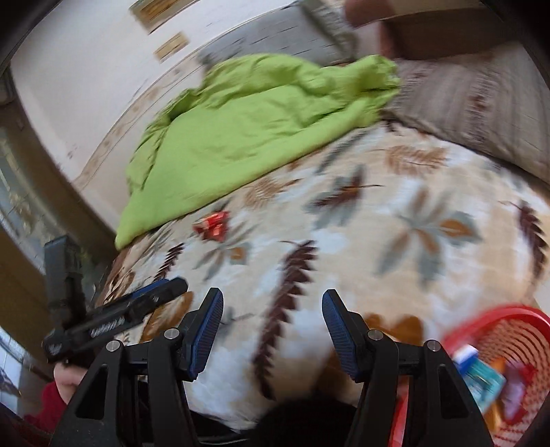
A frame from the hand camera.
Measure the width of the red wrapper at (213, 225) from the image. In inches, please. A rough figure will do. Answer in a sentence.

Edge to edge, the red wrapper at (213, 225) spans 3 in.

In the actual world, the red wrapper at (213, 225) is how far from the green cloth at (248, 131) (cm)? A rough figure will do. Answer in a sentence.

Between the red wrapper at (213, 225) and the green cloth at (248, 131), the distance is 37 cm.

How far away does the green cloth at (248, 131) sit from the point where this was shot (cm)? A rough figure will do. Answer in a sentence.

The camera is separated from the green cloth at (248, 131) by 64 cm.

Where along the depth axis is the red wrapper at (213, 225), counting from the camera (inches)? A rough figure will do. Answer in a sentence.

The camera is separated from the red wrapper at (213, 225) by 18 in.

